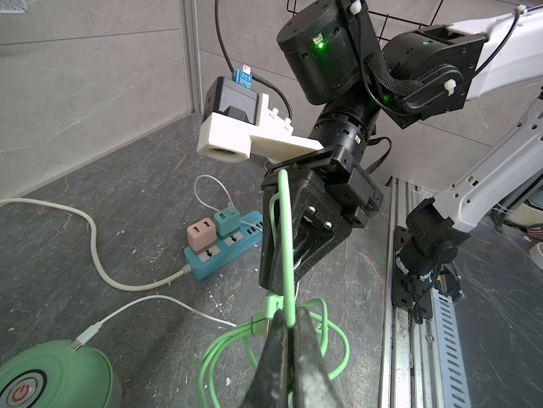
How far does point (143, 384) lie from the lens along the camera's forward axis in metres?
0.306

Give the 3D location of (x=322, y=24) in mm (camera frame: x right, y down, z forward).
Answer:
(38, -123, 158)

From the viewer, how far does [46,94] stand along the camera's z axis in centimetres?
49.7

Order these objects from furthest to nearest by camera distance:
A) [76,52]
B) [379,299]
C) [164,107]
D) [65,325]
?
1. [164,107]
2. [76,52]
3. [379,299]
4. [65,325]

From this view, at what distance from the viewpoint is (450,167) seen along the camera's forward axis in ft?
1.996

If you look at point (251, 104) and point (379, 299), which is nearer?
point (251, 104)

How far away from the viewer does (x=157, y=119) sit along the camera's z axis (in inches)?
29.91

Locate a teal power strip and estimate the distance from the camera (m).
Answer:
(223,247), 0.419 m

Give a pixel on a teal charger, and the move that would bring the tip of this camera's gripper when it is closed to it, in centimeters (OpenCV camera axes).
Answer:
(226,221), offset (-8.3, -2.0, 30.6)

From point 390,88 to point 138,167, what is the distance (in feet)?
1.935

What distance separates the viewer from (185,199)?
531mm

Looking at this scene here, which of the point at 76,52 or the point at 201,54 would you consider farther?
the point at 201,54

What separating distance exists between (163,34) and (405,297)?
2.887ft

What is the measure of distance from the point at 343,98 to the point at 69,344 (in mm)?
333

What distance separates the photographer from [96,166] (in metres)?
0.574

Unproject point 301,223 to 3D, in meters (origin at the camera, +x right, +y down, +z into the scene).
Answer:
(0.027, 0.015, 0.194)

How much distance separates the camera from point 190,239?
0.386 metres

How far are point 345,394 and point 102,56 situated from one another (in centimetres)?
79.2

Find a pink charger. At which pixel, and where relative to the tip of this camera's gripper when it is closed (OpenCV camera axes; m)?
[202, 235], offset (-0.118, -0.001, 0.284)

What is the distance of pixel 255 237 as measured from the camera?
453 mm
